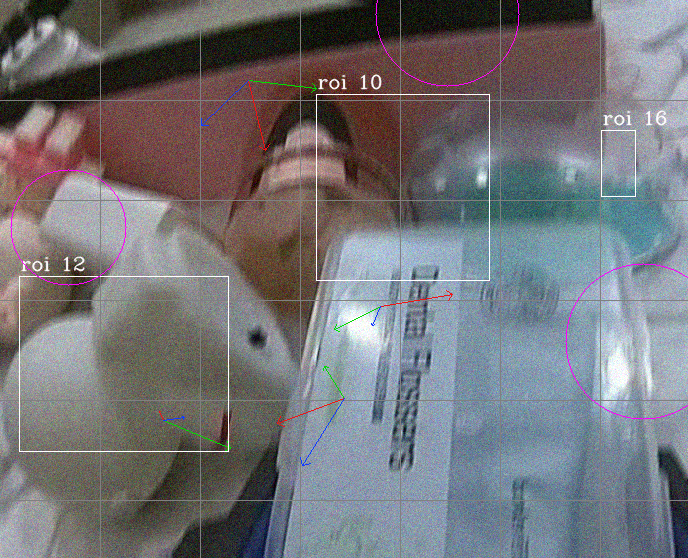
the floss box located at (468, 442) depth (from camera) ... 9.4 cm
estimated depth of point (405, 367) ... 10.6 cm
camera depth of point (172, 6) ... 39.7 cm
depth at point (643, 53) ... 22.7 cm
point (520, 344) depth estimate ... 10.4 cm
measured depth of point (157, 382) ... 12.3 cm
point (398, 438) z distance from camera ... 9.8 cm
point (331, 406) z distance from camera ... 10.5 cm
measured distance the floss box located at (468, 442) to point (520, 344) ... 1.9 cm
